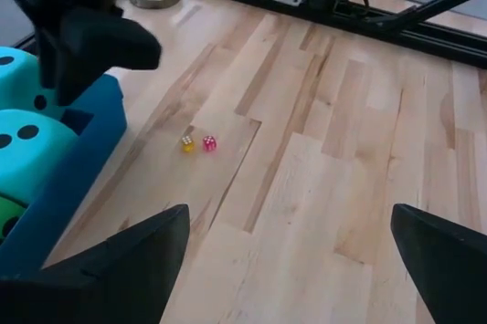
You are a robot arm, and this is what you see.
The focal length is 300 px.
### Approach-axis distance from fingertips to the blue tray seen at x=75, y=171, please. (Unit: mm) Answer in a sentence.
Along the tool axis, the blue tray sits beyond the tool tip by 176 millimetres.

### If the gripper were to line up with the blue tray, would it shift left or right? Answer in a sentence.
Relative to my fingers, the blue tray is on my left.

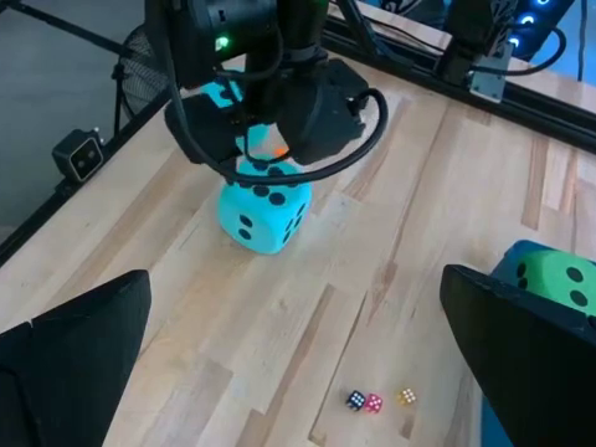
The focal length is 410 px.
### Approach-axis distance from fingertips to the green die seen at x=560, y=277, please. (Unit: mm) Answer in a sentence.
Along the tool axis, the green die seen at x=560, y=277 sits beyond the tool tip by 257 millimetres.

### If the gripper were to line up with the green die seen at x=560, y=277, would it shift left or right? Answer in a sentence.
Relative to my fingers, the green die seen at x=560, y=277 is on my right.

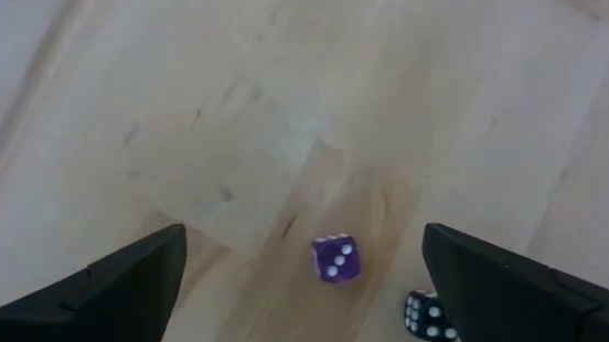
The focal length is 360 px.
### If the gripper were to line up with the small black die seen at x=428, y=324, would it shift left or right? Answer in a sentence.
Relative to my fingers, the small black die seen at x=428, y=324 is on my right.

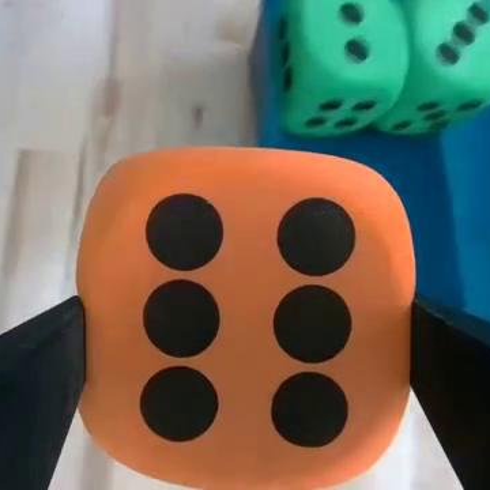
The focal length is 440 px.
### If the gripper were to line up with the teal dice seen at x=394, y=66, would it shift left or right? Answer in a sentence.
Relative to my fingers, the teal dice seen at x=394, y=66 is on my right.

